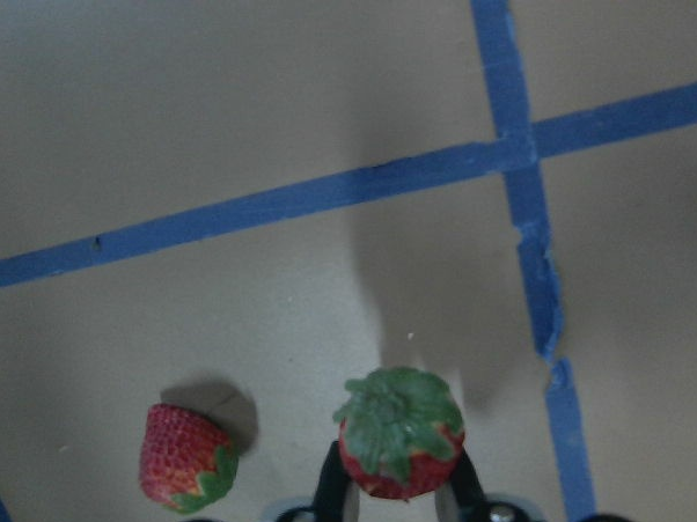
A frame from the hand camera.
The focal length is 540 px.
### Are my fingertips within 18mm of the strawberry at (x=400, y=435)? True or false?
false

